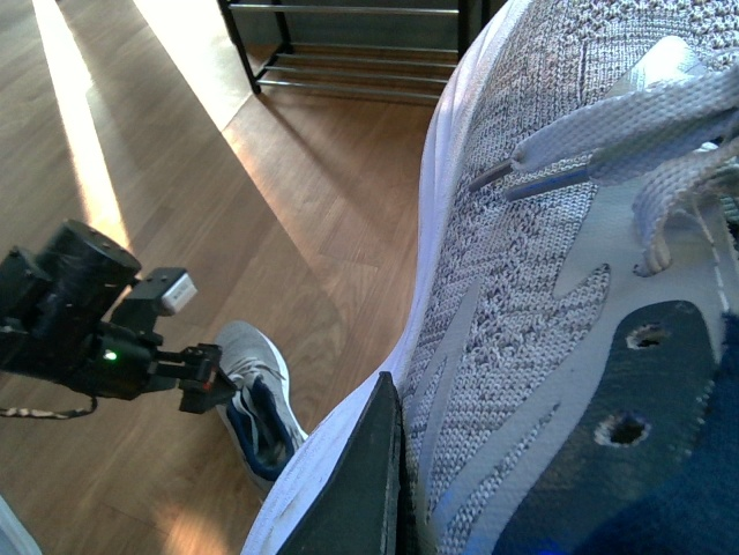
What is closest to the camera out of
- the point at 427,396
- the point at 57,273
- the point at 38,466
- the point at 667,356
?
the point at 667,356

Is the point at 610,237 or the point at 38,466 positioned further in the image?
the point at 38,466

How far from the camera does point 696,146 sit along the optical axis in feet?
0.232

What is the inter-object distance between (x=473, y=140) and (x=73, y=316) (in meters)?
0.337

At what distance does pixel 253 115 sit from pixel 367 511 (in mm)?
1110

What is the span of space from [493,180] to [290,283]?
2.152 ft

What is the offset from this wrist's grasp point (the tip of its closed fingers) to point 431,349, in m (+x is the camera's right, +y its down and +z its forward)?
(0.004, -0.009, -0.010)

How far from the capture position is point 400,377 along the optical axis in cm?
9.5

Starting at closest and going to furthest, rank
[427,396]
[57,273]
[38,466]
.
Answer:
[427,396], [57,273], [38,466]

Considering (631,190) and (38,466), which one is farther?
(38,466)

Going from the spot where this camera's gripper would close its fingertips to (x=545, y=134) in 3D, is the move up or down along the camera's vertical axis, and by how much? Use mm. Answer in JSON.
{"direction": "up", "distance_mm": 51}

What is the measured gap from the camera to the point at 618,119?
0.075m

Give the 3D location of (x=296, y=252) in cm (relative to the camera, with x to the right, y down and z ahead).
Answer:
(-12.4, -5.1, 77.8)

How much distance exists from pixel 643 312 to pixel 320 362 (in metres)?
0.602

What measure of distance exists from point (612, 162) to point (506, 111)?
4.3 cm

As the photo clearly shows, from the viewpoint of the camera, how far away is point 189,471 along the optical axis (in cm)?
60.4

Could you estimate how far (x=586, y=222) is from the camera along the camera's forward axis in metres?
0.082

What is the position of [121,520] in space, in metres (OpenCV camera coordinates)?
(-0.315, 0.301, 0.577)

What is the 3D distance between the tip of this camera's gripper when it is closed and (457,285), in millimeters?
25

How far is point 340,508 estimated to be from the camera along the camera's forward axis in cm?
6.3

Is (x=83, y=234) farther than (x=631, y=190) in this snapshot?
Yes

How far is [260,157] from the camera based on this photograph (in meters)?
0.951

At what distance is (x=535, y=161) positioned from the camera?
9.2 cm

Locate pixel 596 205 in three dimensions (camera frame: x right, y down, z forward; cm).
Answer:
(4.1, -1.4, 8.3)

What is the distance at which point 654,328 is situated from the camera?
0.066m

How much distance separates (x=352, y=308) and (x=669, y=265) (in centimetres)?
63.6

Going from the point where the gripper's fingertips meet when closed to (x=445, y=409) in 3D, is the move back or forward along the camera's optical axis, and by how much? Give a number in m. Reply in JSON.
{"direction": "back", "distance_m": 0.023}
